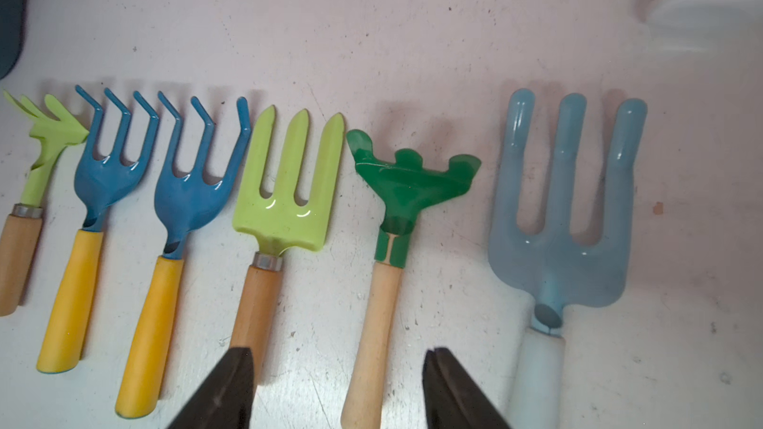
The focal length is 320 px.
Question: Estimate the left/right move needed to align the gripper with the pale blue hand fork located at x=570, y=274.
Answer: right 0.115 meters

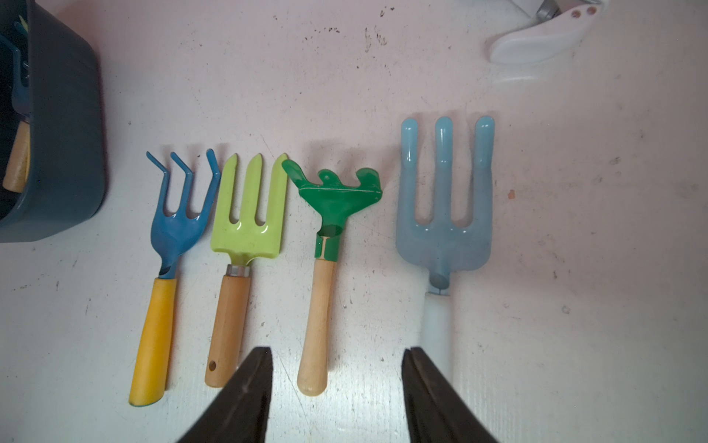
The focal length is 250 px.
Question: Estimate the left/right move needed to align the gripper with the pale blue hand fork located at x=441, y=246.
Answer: right 0.068 meters

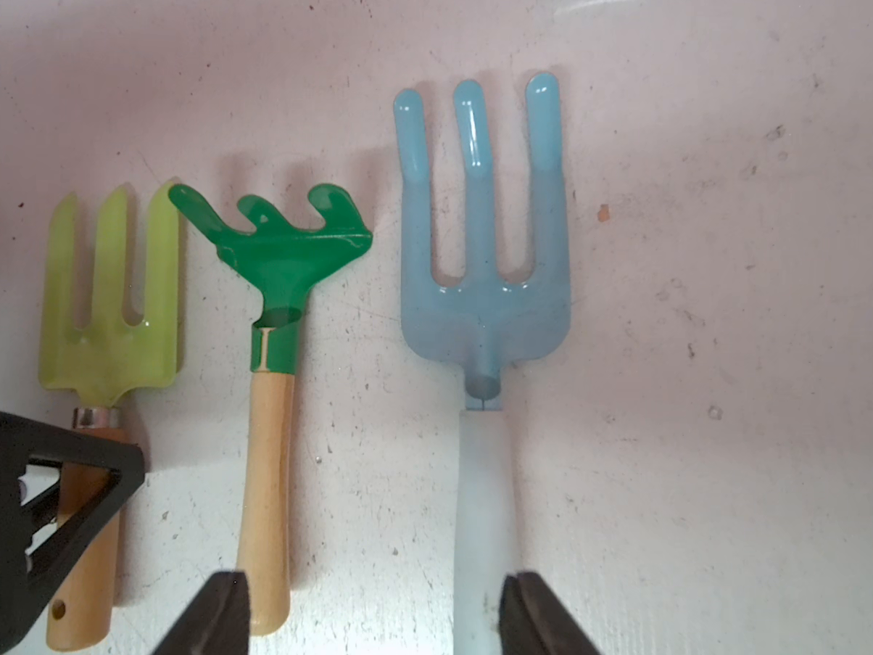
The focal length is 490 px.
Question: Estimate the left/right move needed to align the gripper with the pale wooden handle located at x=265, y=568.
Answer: left 0.046 meters

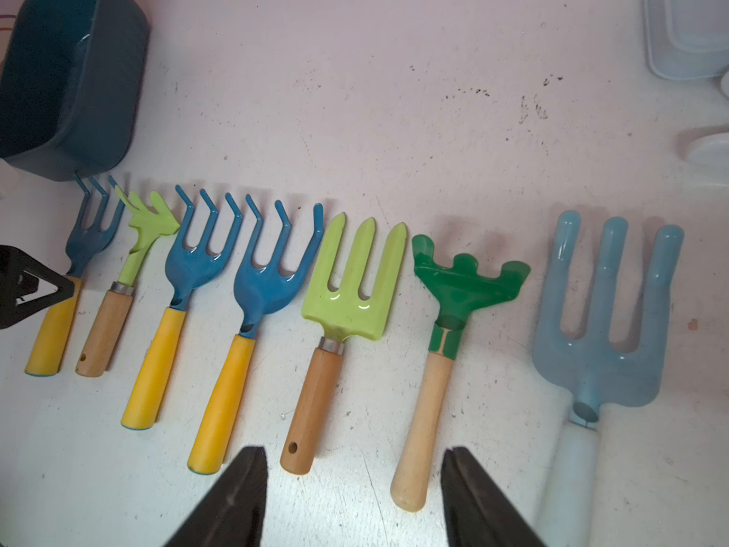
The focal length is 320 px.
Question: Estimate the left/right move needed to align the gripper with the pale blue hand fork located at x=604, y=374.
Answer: right 0.141 meters

